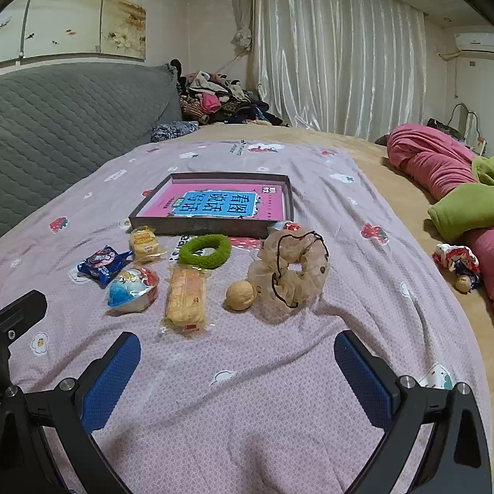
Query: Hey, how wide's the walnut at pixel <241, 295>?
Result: 32mm
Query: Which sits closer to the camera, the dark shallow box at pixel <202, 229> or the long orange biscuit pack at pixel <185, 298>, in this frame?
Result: The long orange biscuit pack
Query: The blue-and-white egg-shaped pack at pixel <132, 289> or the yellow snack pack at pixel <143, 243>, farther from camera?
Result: The yellow snack pack
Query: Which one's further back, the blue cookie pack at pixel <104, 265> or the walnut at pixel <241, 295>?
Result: The blue cookie pack
